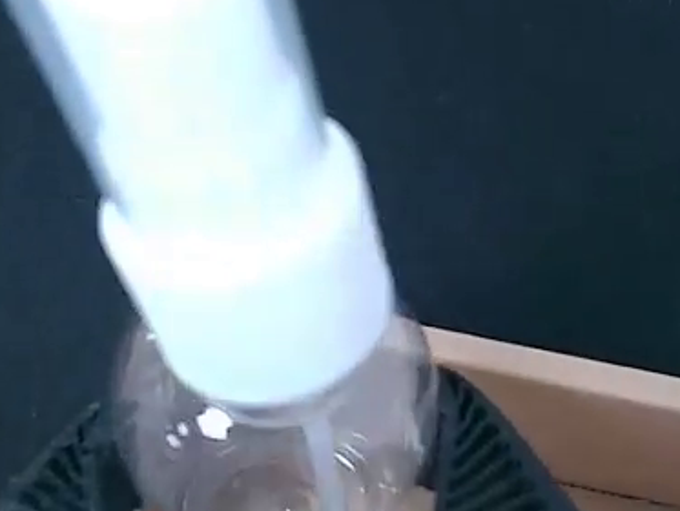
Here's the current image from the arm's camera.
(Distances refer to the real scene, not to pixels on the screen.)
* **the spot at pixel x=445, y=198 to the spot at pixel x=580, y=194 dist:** 3.4 cm
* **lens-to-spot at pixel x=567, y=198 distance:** 21.3 cm
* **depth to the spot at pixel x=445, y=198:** 21.5 cm
